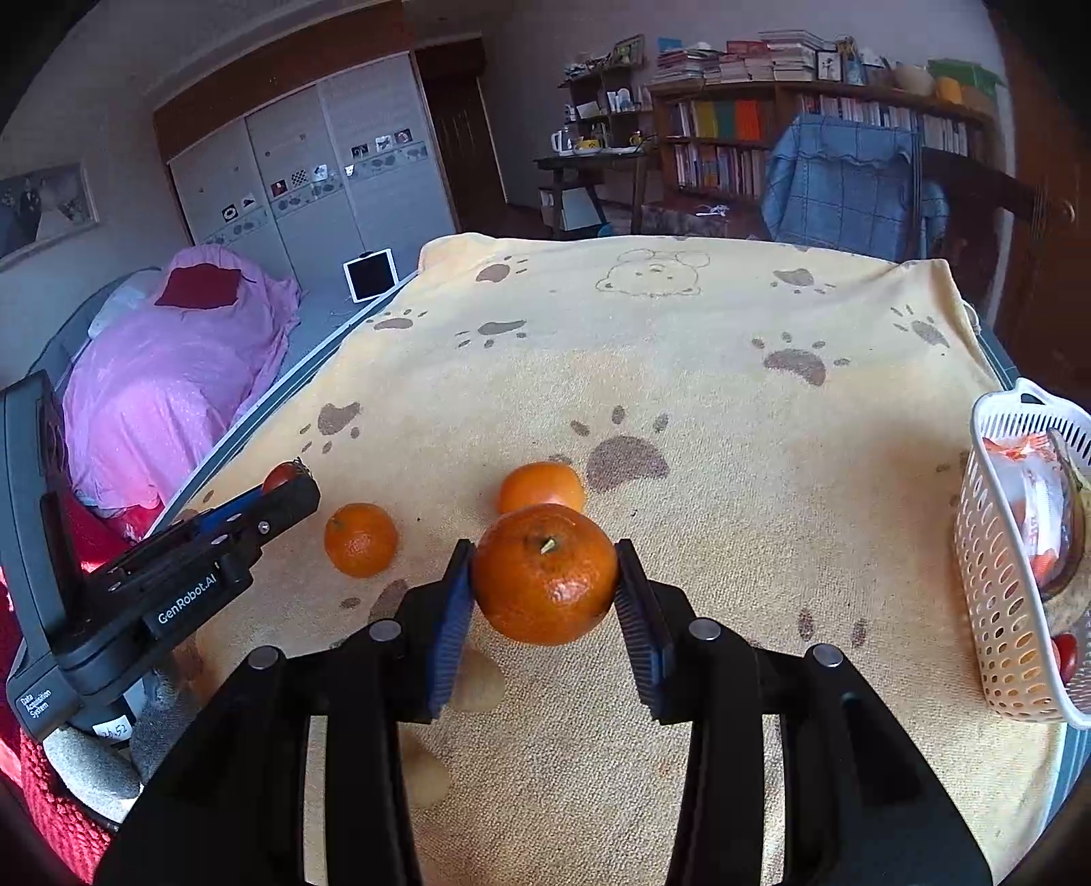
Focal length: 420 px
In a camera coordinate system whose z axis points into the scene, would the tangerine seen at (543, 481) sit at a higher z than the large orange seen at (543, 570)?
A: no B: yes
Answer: B
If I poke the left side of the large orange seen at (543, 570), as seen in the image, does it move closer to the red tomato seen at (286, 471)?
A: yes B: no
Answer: B
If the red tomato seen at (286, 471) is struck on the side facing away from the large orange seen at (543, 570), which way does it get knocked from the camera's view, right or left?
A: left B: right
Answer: B
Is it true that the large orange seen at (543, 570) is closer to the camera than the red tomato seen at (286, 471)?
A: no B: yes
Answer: B
